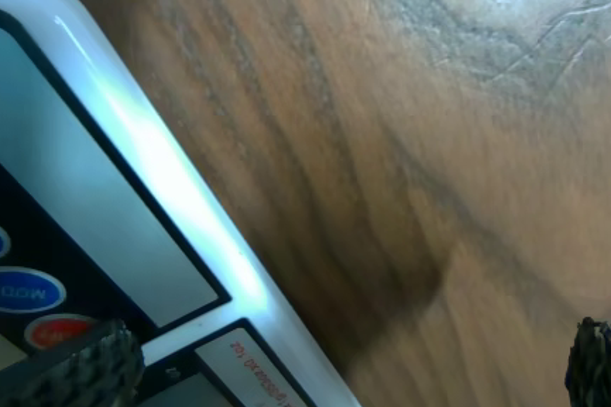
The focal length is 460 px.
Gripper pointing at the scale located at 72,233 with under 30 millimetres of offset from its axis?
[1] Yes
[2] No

[2]

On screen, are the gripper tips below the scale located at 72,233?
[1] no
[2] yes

[2]

